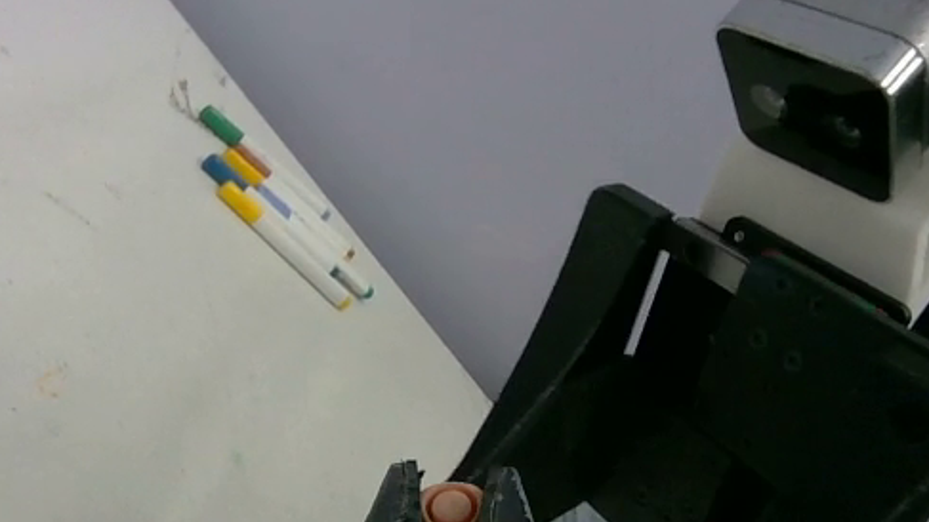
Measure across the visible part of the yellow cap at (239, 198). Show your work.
Physical span ~ 3.1 cm
Opposite edges: (223, 182), (258, 217)
Span in pixels = sqrt((258 - 223)**2 + (217 - 182)**2) = 49 px
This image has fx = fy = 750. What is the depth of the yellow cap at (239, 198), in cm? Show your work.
Depth = focal length * physical span / span in pixels = 750 * 3.1 / 49 = 47.4 cm
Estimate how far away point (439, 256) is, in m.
0.70
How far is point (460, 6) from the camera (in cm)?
59.9
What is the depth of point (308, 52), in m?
0.62
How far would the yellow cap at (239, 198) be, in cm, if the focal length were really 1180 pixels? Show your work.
Depth = focal length * physical span / span in pixels = 1180 * 3.1 / 49 = 74.7 cm
